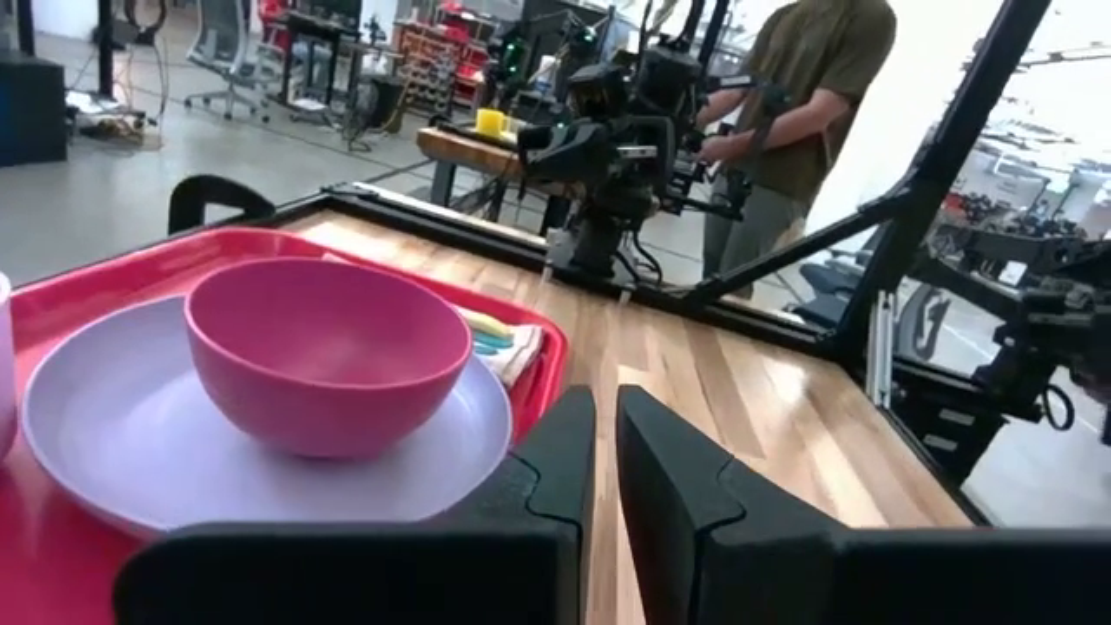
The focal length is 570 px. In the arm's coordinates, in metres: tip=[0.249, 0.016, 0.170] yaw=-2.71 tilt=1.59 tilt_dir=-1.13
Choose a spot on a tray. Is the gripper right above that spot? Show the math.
Tray: pixel (63, 554)
Where the gripper would land: below the picture
Gap right in the picture ≈ -0.186 m
Gap up in the picture ≈ 0.097 m
Picture right, in the arm's axes = (cos(yaw), sin(yaw)) = (cos(-2.71), sin(-2.71)) = (-0.908, -0.418)
Picture up, in the arm's axes = (-sin(yaw), cos(yaw)) = (0.418, -0.908)
Move = gap right × picture right + gap up × picture up = -0.186 × (-0.908, -0.418) + 0.097 × (0.418, -0.908) = (0.209, -0.010) m
New position = tip + move = (0.249, 0.016) + (0.209, -0.010) = (0.458, 0.006) m
Distance to move = √(0.209² + (-0.010)²) = 0.209 m
Lined up (within 0.02 m)? 0.209 ≥ 0.02, so no
